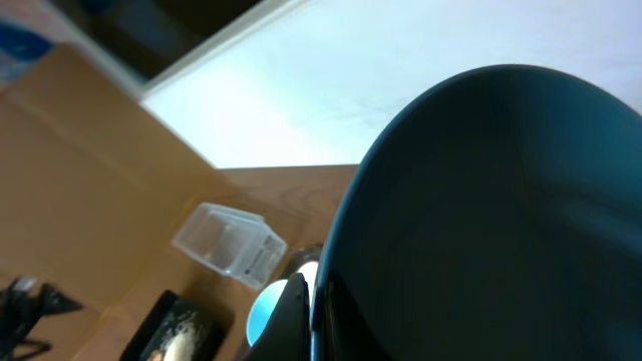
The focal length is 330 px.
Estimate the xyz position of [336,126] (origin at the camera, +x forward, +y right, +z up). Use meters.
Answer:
(0.669, 0.038, 0.107)

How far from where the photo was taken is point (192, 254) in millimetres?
759

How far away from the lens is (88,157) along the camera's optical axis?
0.994 m

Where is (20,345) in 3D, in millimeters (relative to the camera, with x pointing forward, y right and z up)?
(582, -535, -299)

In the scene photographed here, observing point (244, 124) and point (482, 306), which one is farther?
point (244, 124)

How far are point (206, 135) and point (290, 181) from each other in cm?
36.7

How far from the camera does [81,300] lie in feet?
3.243

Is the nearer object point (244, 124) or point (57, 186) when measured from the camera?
point (244, 124)

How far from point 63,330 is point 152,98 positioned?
0.746 meters

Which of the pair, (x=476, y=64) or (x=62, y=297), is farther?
(x=62, y=297)

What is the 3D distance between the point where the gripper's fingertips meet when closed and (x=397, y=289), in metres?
0.047

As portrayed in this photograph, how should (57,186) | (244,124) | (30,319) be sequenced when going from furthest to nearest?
(57,186), (244,124), (30,319)

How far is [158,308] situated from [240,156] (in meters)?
0.491

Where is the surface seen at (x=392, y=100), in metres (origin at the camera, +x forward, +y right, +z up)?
(0.533, 0.122, 0.128)

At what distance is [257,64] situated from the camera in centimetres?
62.8

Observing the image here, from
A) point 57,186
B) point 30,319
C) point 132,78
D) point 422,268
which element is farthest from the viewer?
point 132,78

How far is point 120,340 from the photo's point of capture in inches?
34.26

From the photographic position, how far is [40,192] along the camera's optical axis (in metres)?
0.919

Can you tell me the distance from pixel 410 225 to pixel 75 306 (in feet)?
2.338

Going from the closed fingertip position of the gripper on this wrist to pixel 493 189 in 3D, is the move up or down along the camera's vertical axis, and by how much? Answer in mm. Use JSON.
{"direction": "up", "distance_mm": 30}

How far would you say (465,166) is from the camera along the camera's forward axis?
143 mm

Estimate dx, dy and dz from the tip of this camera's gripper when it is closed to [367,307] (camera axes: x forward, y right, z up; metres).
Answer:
(0.026, 0.019, -0.013)

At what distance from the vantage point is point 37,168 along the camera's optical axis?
913 mm

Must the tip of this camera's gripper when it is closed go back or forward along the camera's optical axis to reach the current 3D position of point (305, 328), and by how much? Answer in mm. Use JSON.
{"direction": "back", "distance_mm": 27}

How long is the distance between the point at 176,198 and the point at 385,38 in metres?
0.978

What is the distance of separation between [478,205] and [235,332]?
1.997 feet

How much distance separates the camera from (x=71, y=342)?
0.973 metres
